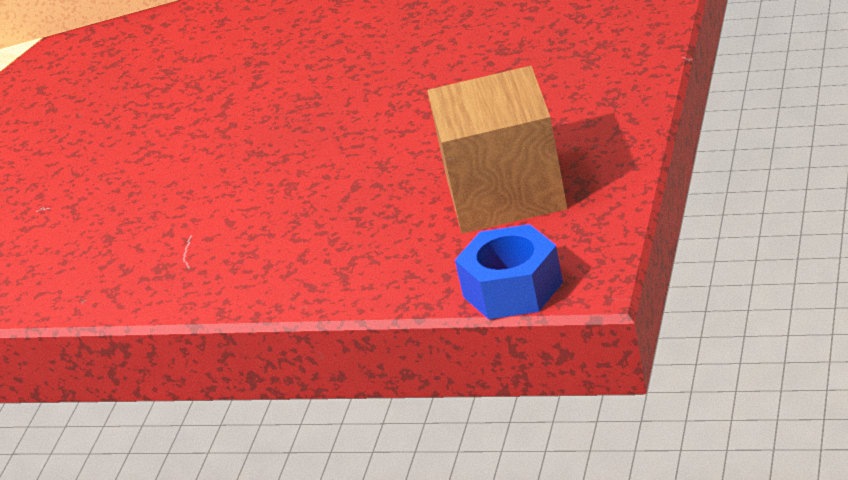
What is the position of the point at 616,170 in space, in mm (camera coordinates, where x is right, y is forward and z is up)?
(60, 658, 22)

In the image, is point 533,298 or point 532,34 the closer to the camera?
point 533,298

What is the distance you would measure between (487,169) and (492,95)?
0.083 feet

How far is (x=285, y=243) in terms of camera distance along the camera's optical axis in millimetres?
660

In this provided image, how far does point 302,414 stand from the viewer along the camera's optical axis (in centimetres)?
187.3

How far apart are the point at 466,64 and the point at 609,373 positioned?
0.165 meters

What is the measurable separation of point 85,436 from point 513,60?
4.099 ft

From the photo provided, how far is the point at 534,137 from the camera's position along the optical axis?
630 millimetres

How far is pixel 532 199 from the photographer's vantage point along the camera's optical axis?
0.642 meters

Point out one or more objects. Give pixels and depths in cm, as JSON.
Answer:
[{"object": "nut", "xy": [509, 271], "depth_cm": 59.9}]

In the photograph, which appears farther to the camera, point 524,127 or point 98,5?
point 98,5

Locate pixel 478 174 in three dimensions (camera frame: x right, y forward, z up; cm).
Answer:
(1.6, 63.4, 2.0)

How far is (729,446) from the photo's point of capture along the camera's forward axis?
1.727 metres

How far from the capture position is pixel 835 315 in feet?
6.047

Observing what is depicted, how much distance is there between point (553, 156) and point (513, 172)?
0.51 inches

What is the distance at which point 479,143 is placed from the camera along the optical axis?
629mm

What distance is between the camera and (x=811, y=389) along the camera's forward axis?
1.766 m

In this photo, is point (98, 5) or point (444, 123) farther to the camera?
point (98, 5)
